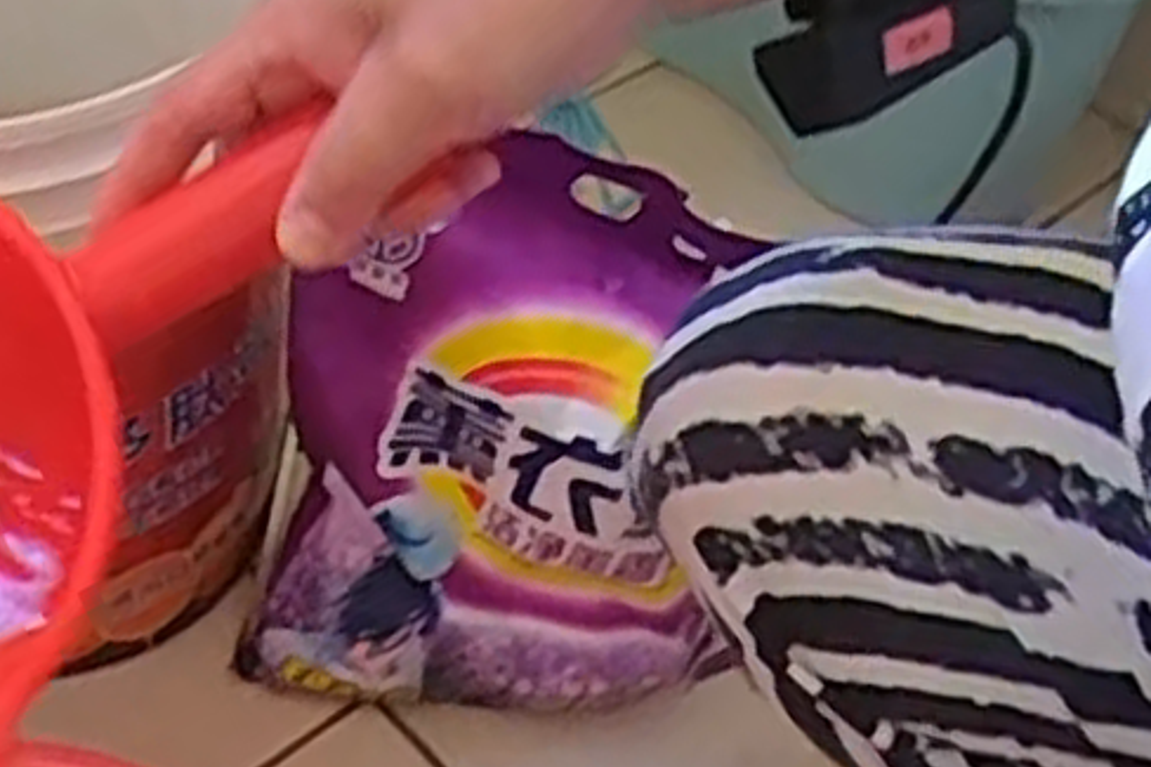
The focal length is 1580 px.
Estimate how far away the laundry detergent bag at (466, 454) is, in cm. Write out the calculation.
Endpoints: (516, 130), (512, 710)
True size ≈ 27.8 cm
Size in pixels = √((516 − 512)² + (710 − 130)²) = 580 px
Depth = focal length × true size ÷ size in pixels = 1580 × 27.8 ÷ 580 = 75.7 cm
